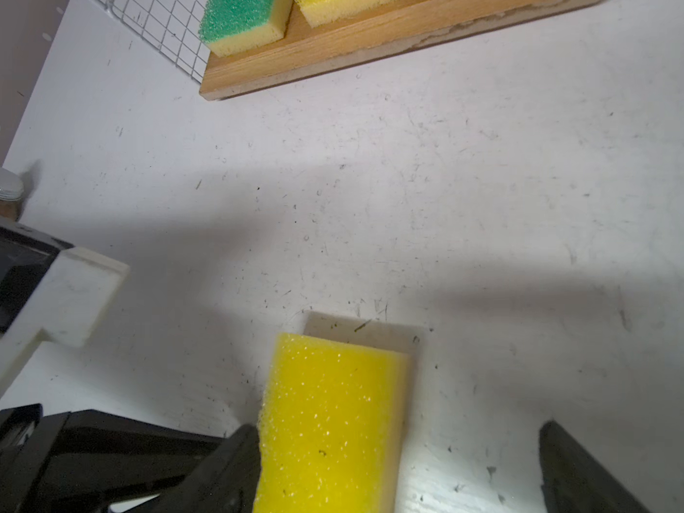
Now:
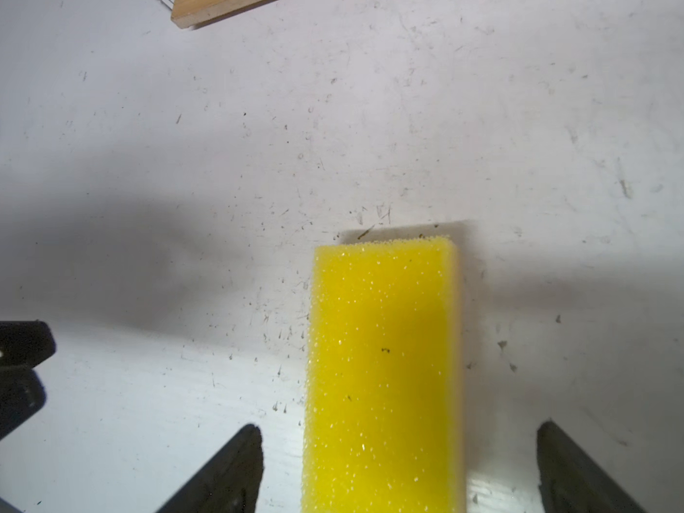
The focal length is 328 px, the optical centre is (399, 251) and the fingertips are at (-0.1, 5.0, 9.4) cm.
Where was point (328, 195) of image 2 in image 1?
[329, 281]
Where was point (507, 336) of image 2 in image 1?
[495, 460]
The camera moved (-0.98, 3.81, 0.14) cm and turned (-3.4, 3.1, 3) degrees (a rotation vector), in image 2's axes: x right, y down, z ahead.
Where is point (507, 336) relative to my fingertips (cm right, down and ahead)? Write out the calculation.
Match in image 1: (495, 460)
Lens distortion: small
Without the rotation = (495, 460) rotated by (3.4, -3.1, -3) degrees = (483, 426)
Shift in y = 426 − 336 = 90 px
Pixels from centre = 426 − 251 = 175 px
Depth = (focal length × move down − pixels from centre × move ahead) / shift = (328 × 3.81 − 175 × 0.14) / 90 = (1249.68 − 24.5) / 90 = 1225.18 / 90 = 13.6 cm
Right of the camera ≈ 4.5 cm
Down from the camera ≈ 3.3 cm
From the fingertips = (right, down, depth) − fingertips = (4.5, 3.3, 13.6) − (-0.1, 5.0, 9.4) = (4.6, -1.7, 4.2) cm
Is that point where the fingertips would close? no
